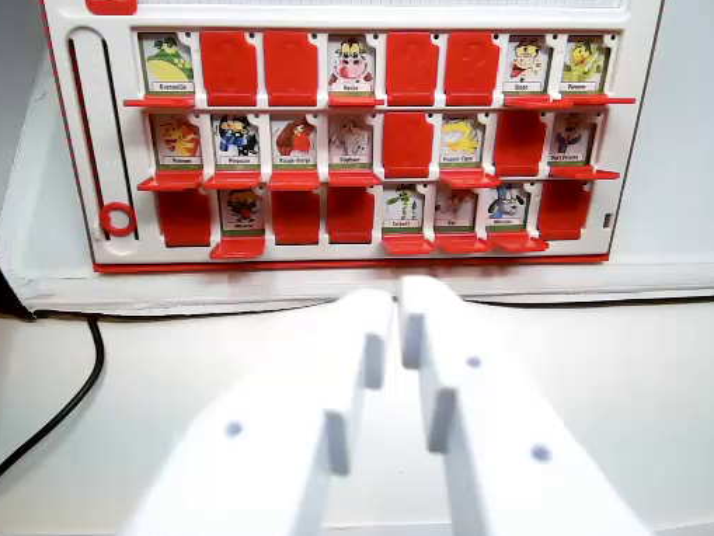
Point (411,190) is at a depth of 0.28 m.
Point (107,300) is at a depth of 0.28 m.
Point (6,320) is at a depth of 0.28 m.
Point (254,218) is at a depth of 0.28 m.
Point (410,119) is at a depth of 0.26 m.
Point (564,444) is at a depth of 0.06 m.
